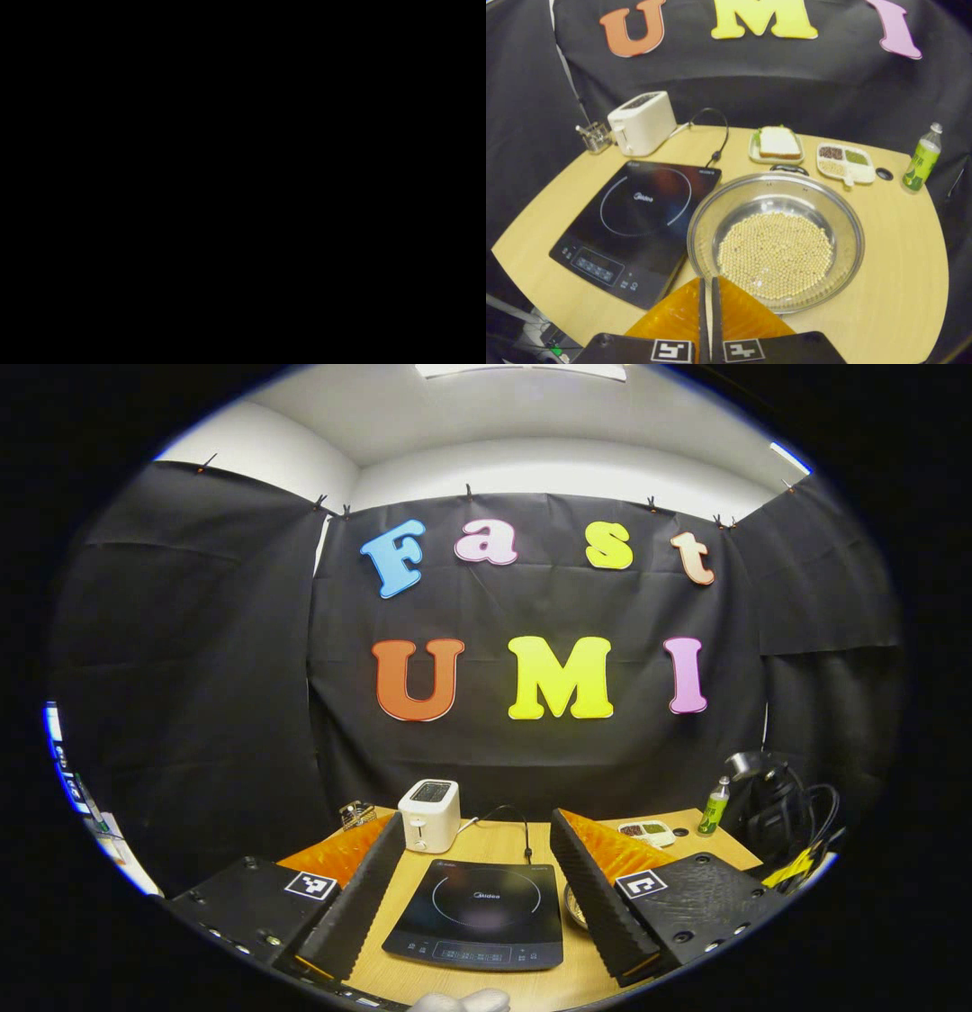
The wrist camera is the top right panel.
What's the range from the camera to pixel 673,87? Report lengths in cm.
The camera is 76.9 cm from pixel 673,87.

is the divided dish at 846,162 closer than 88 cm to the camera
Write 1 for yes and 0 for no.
1

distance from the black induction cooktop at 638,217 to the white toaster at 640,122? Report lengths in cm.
~32.7 cm

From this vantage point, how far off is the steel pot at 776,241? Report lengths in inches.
About 14.5 in from the camera.

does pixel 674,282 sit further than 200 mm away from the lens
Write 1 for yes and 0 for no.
1

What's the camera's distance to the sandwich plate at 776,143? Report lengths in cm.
Depth: 58.0 cm.

